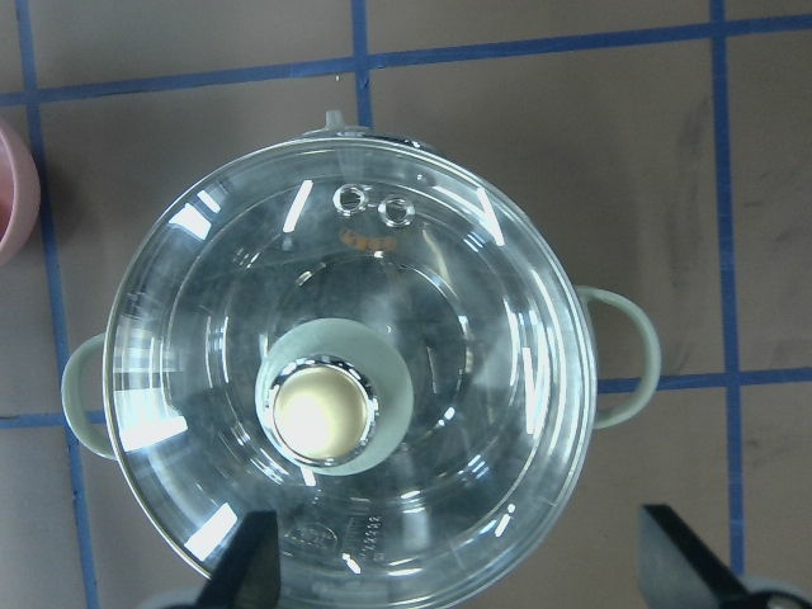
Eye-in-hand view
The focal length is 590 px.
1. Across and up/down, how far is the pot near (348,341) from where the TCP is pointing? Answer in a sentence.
Centering the claw on the pot near (348,341) means moving it 3.8 cm to the left and 3.5 cm up.
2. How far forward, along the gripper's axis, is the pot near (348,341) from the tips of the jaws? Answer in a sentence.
Along the tool axis, the pot near (348,341) sits beyond the tool tip by 9.0 cm.
